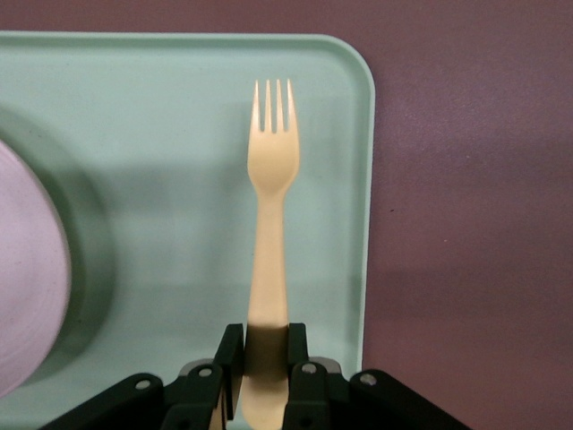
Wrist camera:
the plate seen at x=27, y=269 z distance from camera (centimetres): 22.5
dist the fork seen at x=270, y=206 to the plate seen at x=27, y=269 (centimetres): 18.2
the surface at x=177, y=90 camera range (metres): 0.209
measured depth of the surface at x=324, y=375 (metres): 0.115
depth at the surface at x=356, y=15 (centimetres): 20.2
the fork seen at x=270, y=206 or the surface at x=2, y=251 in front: fork seen at x=270, y=206
